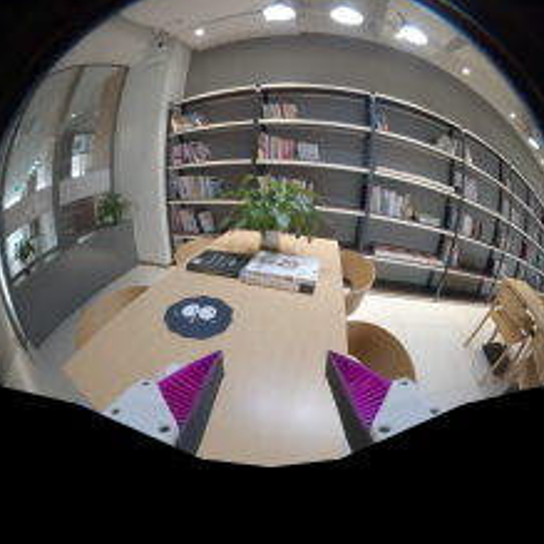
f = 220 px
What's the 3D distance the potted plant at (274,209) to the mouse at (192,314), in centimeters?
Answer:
Approximately 48.2 centimeters.
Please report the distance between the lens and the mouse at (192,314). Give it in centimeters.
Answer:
Approximately 61.9 centimeters.
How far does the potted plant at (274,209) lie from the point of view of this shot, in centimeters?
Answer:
Approximately 81.1 centimeters.
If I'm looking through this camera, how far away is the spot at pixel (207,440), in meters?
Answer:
Approximately 0.285 meters.
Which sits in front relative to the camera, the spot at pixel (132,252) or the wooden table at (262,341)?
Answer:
The wooden table at (262,341).
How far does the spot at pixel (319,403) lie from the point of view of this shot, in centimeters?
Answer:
Approximately 37.6 centimeters.
